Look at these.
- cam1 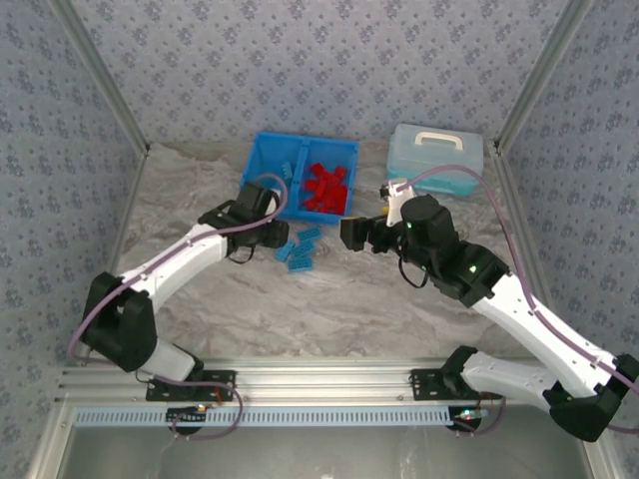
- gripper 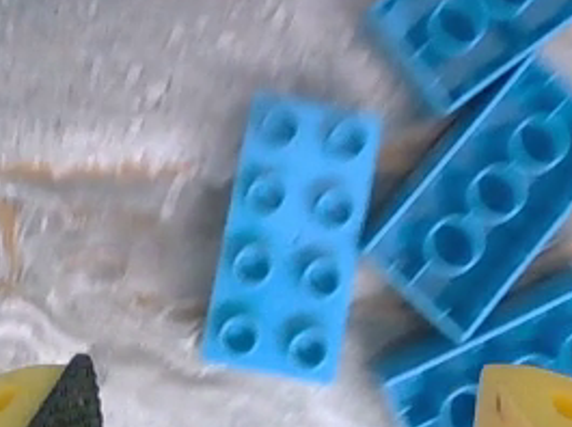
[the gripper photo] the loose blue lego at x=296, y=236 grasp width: 3.2 cm
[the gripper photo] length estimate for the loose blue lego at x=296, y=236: 6.3 cm
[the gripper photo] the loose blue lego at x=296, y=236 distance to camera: 19.6 cm
